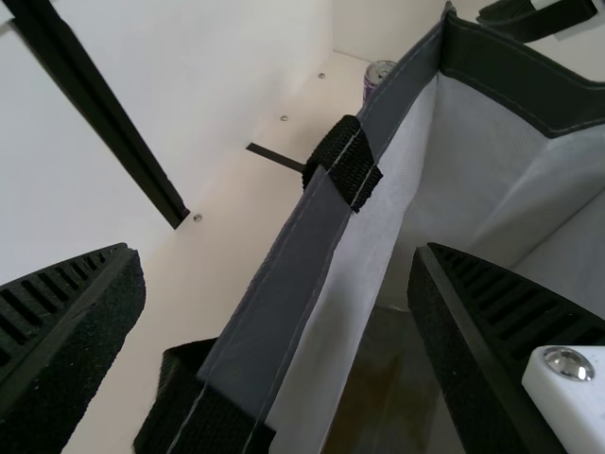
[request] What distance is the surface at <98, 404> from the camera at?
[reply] 0.485 m from the camera.
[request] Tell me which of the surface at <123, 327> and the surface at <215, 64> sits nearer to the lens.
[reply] Closer: the surface at <123, 327>
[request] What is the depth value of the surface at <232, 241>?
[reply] Around 0.590 m.
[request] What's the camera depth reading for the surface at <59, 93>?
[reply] Looks like 0.359 m.
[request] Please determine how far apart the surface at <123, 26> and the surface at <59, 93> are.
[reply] Around 0.097 m, point to point.
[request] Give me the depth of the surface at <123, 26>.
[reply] That's 0.384 m.
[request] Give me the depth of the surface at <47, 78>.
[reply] The depth is 0.345 m.
